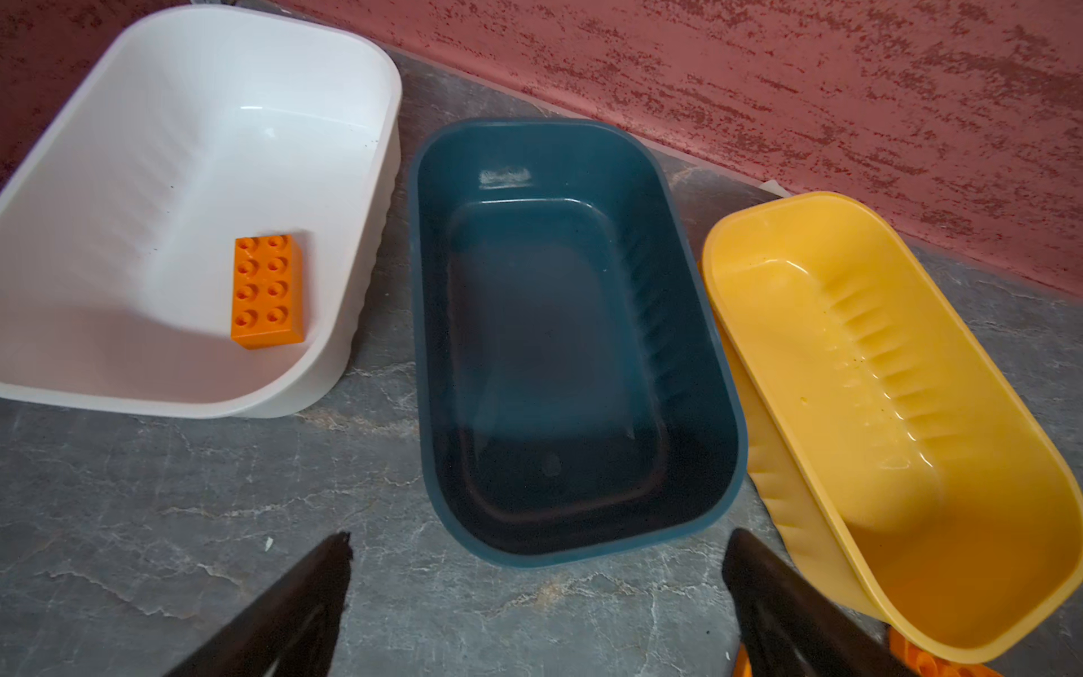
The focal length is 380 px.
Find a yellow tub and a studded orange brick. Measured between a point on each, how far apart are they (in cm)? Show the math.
Yellow tub: at (919, 489), depth: about 26.8 cm
Studded orange brick: at (268, 318), depth: about 22.2 cm
Offset in the image plane: about 44.1 cm
Depth offset = 26.8 - 22.2 = 4.6 cm
Distance = sqrt(offset in the image plane^2 + depth offset^2) = sqrt(44.1^2 + 4.6^2) = 44.3 cm
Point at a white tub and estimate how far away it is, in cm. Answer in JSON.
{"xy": [223, 132], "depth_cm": 28.4}
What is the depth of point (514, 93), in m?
0.37
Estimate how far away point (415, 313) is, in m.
0.19
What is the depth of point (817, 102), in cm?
31.5
